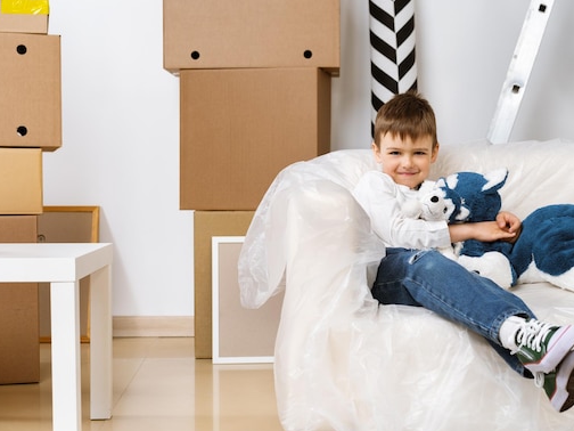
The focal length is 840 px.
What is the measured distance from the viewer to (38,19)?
2239mm

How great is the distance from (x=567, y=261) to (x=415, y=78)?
118 cm

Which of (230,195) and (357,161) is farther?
(230,195)

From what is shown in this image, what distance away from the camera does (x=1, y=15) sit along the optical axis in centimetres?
223

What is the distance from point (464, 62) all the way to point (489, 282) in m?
1.57

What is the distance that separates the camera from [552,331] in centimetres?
138

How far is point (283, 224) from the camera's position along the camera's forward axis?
1699 mm

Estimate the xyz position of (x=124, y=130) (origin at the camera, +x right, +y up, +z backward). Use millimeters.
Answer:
(-577, 301, -3005)

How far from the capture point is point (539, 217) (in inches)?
75.9

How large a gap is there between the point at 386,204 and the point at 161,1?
147 centimetres

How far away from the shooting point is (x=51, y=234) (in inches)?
117

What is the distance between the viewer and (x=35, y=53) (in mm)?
2241

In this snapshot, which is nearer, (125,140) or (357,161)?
(357,161)

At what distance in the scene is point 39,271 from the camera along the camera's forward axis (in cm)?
166

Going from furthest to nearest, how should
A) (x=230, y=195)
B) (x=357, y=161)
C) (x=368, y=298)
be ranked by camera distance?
(x=230, y=195)
(x=357, y=161)
(x=368, y=298)

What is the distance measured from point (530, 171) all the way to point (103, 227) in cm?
154

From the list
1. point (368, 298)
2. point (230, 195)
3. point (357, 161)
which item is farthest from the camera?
point (230, 195)

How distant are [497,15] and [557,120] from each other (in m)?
0.43

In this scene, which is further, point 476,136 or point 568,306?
point 476,136

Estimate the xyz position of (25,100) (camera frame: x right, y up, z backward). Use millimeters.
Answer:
(-693, 303, -2244)

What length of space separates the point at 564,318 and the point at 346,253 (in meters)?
0.42

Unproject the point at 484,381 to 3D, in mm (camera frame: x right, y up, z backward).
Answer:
(352, -295, -1502)

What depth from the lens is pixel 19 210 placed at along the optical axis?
2244 millimetres
